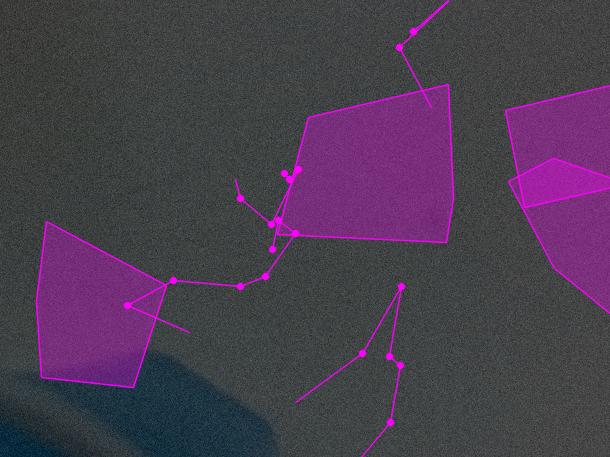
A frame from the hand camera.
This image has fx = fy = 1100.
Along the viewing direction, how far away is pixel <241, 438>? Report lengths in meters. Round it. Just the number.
0.23
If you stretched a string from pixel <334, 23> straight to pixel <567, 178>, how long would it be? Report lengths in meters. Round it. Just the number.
0.06
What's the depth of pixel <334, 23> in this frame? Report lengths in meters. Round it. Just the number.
0.24
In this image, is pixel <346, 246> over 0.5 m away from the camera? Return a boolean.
False
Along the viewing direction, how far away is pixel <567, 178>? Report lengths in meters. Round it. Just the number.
0.24
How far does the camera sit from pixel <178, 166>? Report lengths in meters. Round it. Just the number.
0.24
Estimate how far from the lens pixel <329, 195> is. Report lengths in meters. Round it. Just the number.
0.24
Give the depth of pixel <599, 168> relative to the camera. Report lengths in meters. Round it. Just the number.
0.24
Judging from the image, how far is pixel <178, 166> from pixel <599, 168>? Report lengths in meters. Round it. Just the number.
0.09
